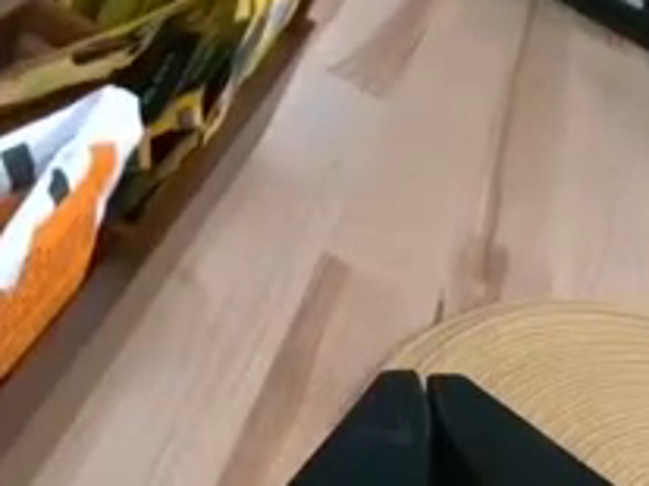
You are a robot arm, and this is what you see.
Please verify whether the lens is less than 30 cm from point (634, 26). -> No
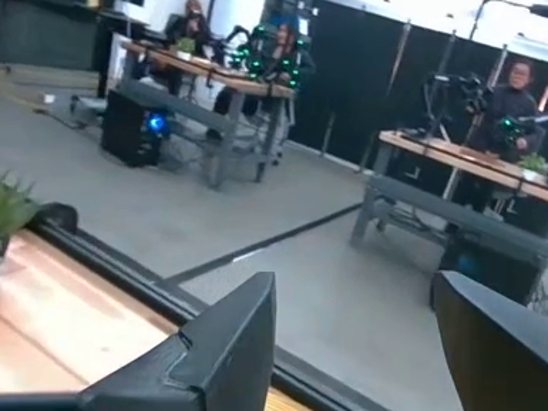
Please verify whether the lens is less than 100 cm from point (397, 218). -> No
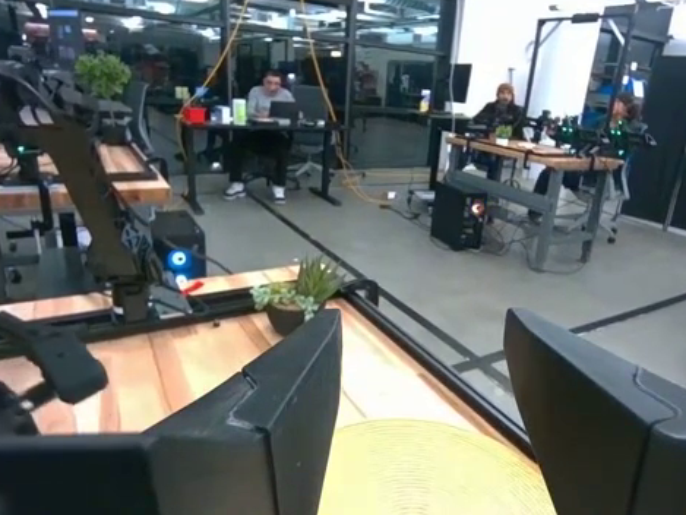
Please verify whether the lens is less than 10 cm from point (547, 348). -> Yes
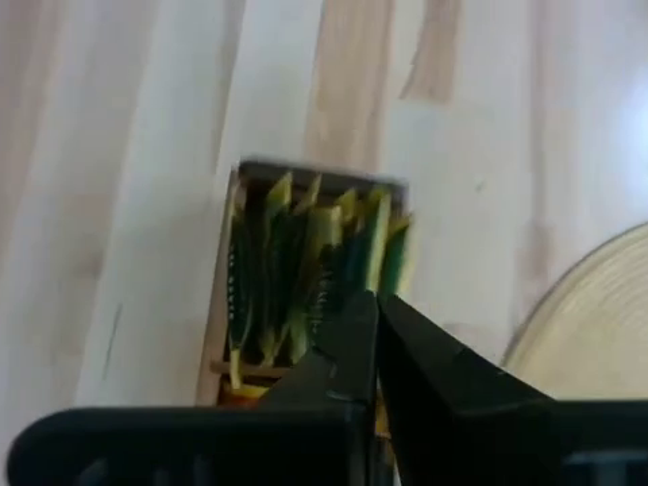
Please verify whether the lens is less than 10 cm from point (485, 413). -> Yes
